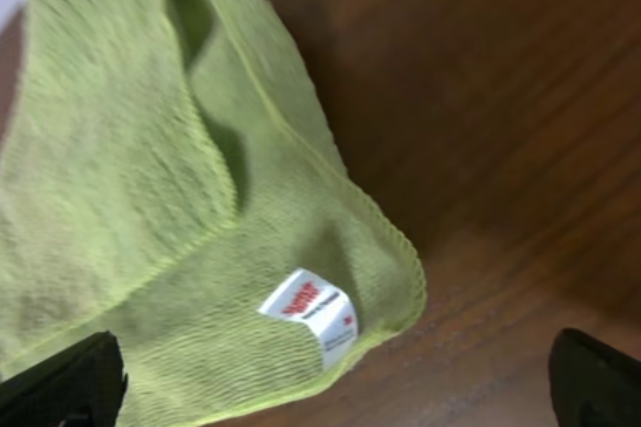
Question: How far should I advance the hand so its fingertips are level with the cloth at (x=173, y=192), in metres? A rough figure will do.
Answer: Roughly 0.09 m ahead of the tips.

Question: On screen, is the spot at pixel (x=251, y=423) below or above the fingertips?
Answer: The spot at pixel (x=251, y=423) appears below the fingertips in the image.

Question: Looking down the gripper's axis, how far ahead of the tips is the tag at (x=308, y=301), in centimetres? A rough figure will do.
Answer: 5 cm.

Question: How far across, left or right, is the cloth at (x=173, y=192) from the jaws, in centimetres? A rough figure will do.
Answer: Maybe 6 cm left.

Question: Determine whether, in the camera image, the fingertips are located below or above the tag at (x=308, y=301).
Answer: In the camera image, the fingertips are below the tag at (x=308, y=301).

